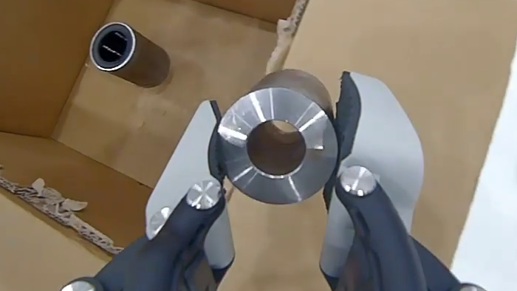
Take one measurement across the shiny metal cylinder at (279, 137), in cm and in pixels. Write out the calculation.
True size ≈ 3.4 cm
Opposite edges: (219, 146), (334, 130)
Size in the image = √((334 - 219)² + (146 - 130)²) = 116 px
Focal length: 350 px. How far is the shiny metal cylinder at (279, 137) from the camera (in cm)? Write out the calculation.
Depth = focal length · true size / size in the image = 350 · 3.4 / 116 = 10.3 cm
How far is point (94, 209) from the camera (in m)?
0.264
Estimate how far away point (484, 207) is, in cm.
31.3
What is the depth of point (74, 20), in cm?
40.4
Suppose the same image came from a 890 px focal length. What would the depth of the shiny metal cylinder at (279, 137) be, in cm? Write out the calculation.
Depth = focal length · true size / size in the image = 890 · 3.4 / 116 = 26.1 cm
